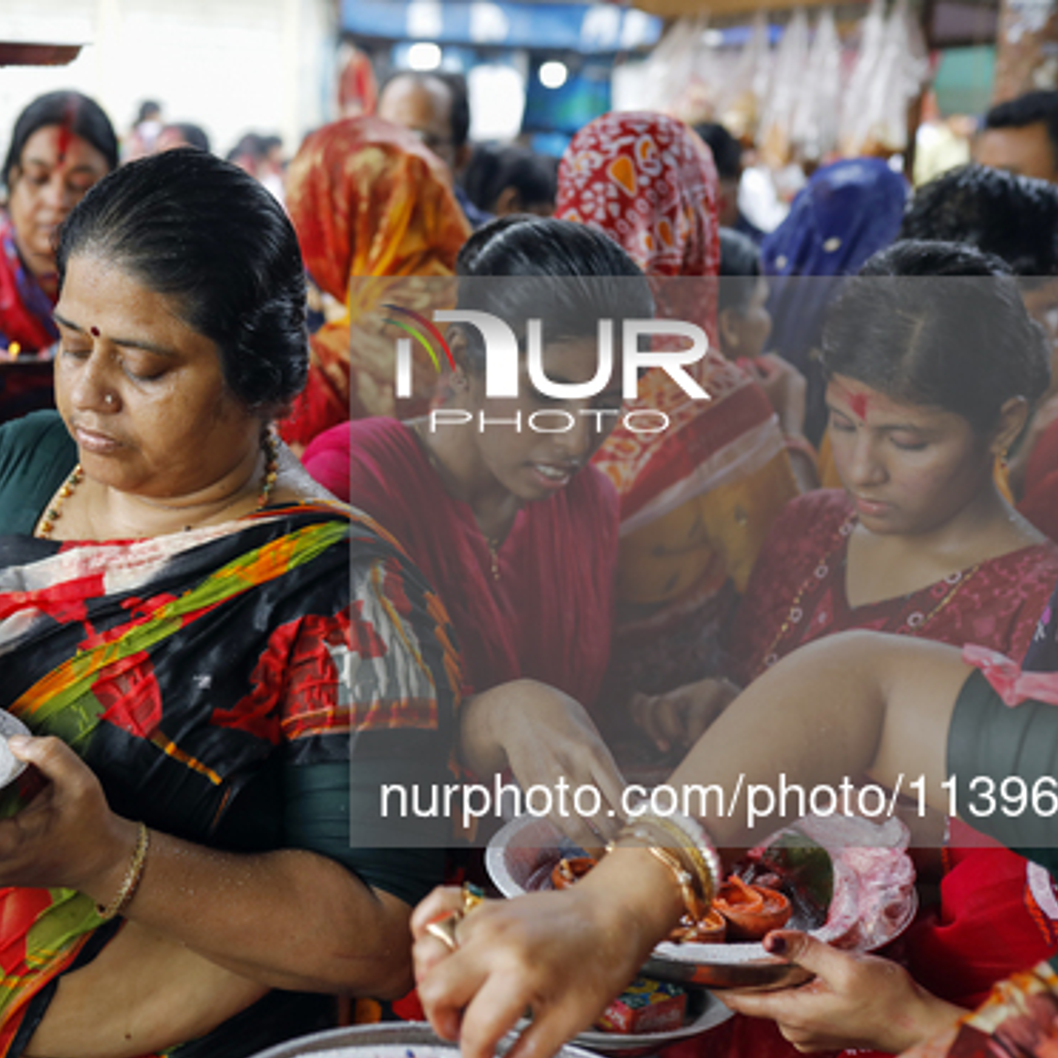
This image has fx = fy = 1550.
1. Okay, the gold necklace at x=78, y=479 versus the woman in red saree at x=510, y=507: which one's closer to the camera?
the gold necklace
